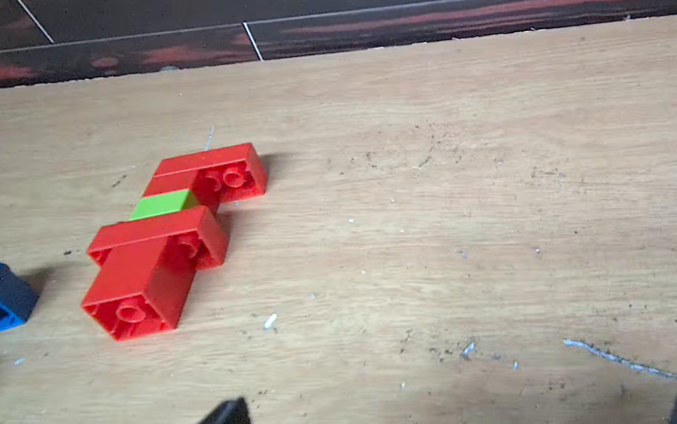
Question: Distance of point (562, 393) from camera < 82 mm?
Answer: No.

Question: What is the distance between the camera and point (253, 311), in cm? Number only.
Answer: 26.5

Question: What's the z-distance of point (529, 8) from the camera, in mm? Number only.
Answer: 393

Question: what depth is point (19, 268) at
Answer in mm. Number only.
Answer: 352

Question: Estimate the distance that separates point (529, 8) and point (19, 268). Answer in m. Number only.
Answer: 0.453

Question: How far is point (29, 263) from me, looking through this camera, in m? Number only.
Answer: 0.352

